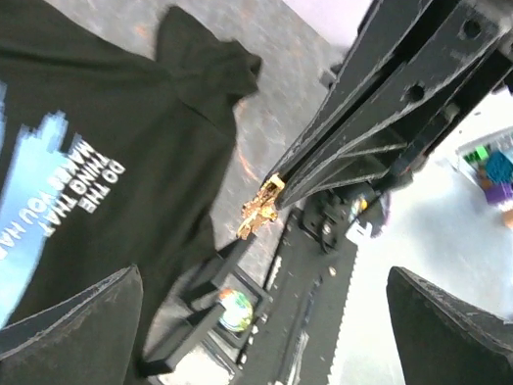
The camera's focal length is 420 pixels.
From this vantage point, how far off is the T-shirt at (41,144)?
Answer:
Somewhere near 38.7 cm.
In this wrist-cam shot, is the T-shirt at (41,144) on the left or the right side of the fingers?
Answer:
Going by the photo, left.
